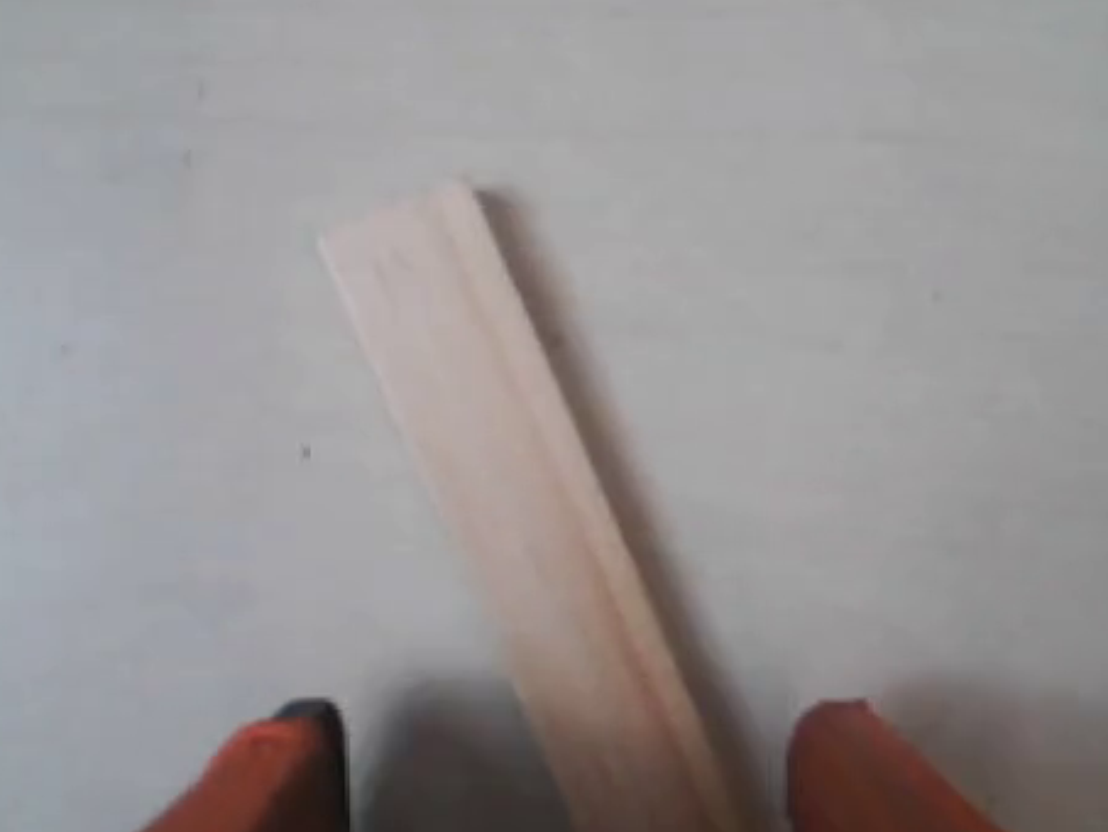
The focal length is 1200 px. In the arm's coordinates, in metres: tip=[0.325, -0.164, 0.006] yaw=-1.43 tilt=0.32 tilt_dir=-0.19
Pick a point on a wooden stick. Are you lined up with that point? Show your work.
Wooden stick: pixel (419, 275)
Where the gripper would land: (575, 764)
Error right in the image ≈ -0.017 m
Error up in the image ≈ 0.052 m
Image right, in the arm's axes = (cos(yaw), sin(yaw)) = (cos(-1.43), sin(-1.43)) = (0.140, -0.990)
Image up, in the arm's axes = (-sin(yaw), cos(yaw)) = (0.990, 0.140)
Move = error right × image right + error up × image up = -0.017 × (0.140, -0.990) + 0.052 × (0.990, 0.140) = (0.049, 0.024) m
Goal = tip + move = (0.325, -0.164) + (0.049, 0.024) = (0.374, -0.140) m
Distance to move = √(0.049² + 0.024²) = 0.055 m
Lined up (within 0.02 m)? 0.055 ≥ 0.02, so no
